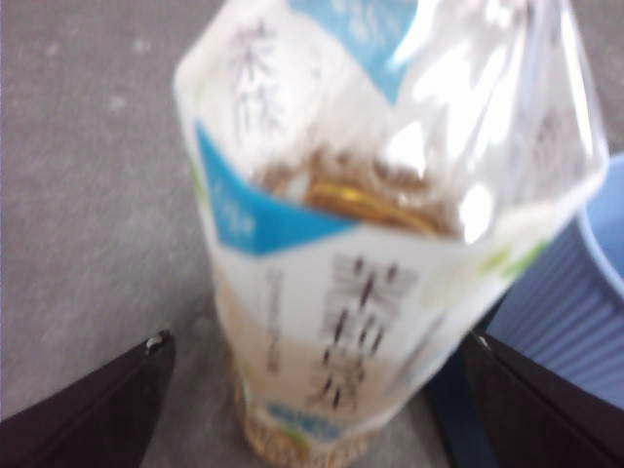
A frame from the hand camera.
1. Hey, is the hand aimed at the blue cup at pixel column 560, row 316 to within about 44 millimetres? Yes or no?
No
